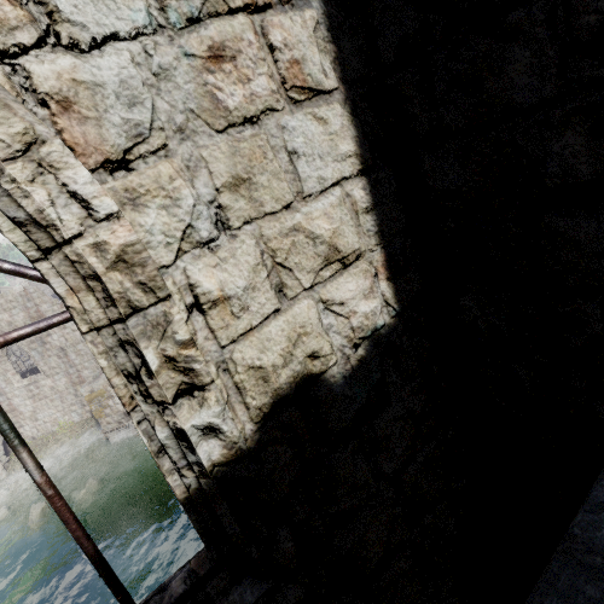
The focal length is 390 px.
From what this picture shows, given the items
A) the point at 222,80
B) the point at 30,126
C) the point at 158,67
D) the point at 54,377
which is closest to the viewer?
the point at 30,126

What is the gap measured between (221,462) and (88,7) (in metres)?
1.80

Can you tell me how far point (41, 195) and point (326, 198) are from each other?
1.22 metres

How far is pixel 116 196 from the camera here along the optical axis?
4.57 ft

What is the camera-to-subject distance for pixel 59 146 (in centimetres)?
122

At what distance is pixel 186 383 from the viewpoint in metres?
1.53

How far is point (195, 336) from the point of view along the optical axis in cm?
158

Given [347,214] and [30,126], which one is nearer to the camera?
[30,126]

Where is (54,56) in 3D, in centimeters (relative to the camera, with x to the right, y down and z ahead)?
(-84, -83, 126)

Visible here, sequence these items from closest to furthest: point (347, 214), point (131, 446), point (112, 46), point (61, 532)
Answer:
point (112, 46) → point (347, 214) → point (61, 532) → point (131, 446)

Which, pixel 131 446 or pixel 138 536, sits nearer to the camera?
pixel 138 536

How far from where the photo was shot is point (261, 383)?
1773mm

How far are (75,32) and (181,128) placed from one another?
17.7 inches

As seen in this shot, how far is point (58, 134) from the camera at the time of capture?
1281mm

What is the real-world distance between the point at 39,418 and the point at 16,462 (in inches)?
113

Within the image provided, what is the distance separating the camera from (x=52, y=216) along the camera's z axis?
1254 millimetres

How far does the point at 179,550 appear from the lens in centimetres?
1486

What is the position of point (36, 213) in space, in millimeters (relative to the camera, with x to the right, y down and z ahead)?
(-903, -302, 1271)

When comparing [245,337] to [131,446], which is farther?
[131,446]

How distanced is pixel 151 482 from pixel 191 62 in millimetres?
21351

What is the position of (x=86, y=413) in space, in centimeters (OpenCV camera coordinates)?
(-1484, 767, 2598)

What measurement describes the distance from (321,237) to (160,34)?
42.3 inches

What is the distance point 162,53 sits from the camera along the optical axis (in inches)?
57.7
